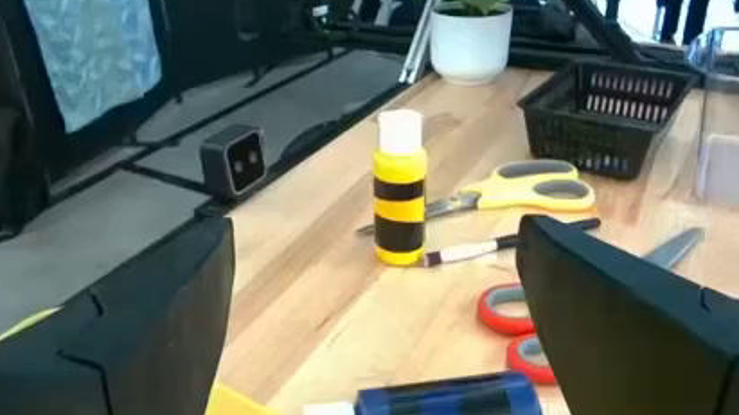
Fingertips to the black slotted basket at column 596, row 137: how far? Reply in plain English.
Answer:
From the end effector fingertips to the black slotted basket at column 596, row 137 it is 406 millimeters.
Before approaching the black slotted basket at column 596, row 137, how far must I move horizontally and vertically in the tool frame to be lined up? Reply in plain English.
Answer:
Aligning the claw with the black slotted basket at column 596, row 137 in the end effector's frame takes 196 millimeters to the right and 99 millimeters down.
